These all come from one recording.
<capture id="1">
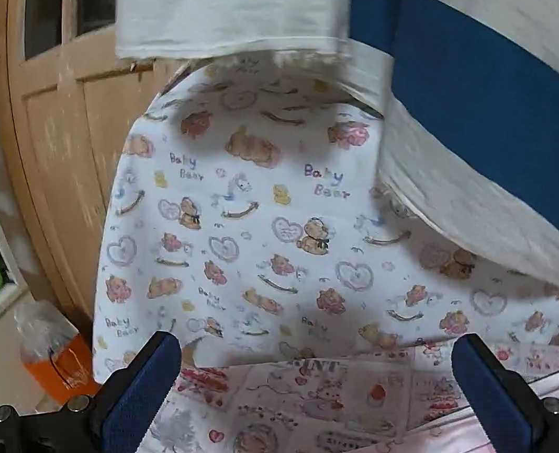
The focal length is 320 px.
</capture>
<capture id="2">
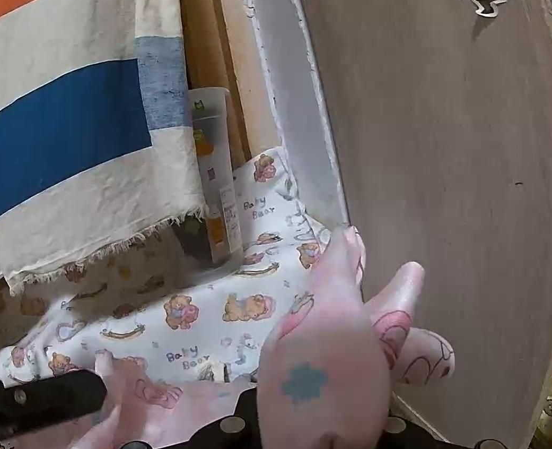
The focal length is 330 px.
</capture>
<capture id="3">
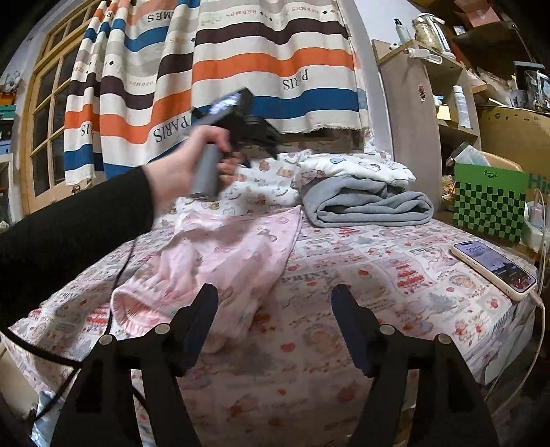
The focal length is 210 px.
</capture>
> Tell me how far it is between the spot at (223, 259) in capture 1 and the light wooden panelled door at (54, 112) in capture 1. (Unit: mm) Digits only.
612
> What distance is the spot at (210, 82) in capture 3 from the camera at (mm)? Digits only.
413
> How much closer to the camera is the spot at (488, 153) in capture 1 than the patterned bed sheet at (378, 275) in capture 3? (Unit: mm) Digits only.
77
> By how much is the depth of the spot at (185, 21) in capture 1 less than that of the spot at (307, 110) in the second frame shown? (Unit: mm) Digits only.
157
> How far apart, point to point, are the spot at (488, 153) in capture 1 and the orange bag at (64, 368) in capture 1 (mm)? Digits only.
1028
